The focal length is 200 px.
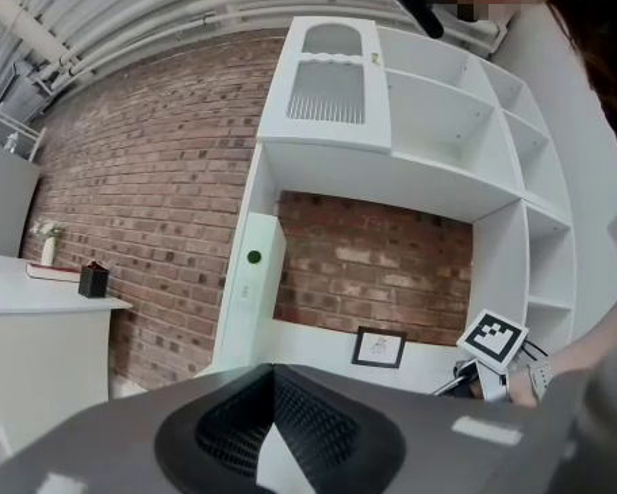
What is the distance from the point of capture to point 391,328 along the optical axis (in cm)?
65.4

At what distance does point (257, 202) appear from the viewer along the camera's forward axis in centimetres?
47.5

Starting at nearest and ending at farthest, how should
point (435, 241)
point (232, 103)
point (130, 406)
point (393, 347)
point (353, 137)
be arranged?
point (130, 406) → point (353, 137) → point (393, 347) → point (435, 241) → point (232, 103)

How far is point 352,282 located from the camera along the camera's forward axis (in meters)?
0.687

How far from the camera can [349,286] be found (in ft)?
2.245

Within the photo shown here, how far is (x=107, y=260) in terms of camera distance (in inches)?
27.77

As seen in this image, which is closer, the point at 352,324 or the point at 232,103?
the point at 352,324

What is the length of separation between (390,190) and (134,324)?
3.607ft

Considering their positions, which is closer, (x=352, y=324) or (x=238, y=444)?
(x=238, y=444)

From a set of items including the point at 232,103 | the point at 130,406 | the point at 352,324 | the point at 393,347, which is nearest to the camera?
the point at 130,406

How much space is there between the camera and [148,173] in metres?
0.787

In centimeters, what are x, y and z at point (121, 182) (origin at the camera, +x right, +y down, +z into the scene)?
(-95.8, -36.9, 78.7)

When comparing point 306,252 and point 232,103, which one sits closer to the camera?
point 306,252

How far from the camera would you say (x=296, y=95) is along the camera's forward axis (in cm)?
46.3

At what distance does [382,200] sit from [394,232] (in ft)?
0.431

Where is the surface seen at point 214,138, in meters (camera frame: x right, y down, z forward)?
(-0.408, -0.500, 0.810)

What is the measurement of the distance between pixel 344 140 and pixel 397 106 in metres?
0.393

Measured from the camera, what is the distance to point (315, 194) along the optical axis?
748 millimetres

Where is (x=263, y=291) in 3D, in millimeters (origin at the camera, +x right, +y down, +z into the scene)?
(-84, 83, 366)

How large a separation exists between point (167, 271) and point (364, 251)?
76.3 centimetres

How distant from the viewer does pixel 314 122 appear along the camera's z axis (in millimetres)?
434

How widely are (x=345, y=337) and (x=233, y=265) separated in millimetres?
403

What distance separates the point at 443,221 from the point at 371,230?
29.5 centimetres
